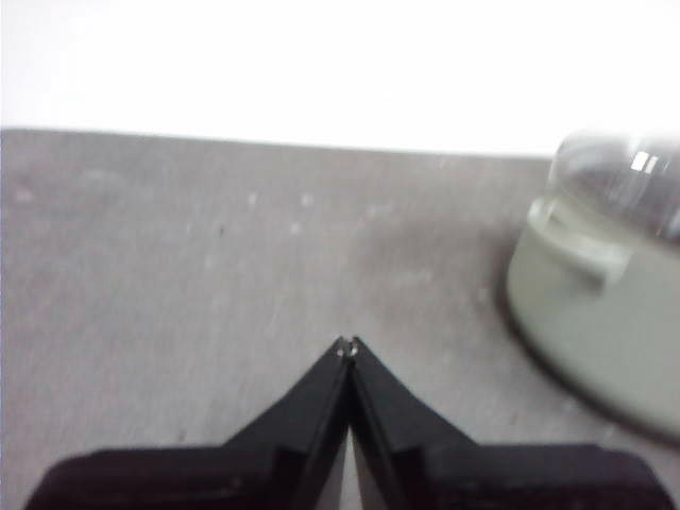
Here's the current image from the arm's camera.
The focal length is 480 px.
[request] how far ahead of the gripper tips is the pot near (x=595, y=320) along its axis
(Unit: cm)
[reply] ~16.4 cm
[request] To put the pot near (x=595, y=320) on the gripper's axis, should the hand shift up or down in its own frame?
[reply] down
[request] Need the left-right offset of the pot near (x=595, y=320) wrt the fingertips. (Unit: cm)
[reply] 16.0 cm to the right
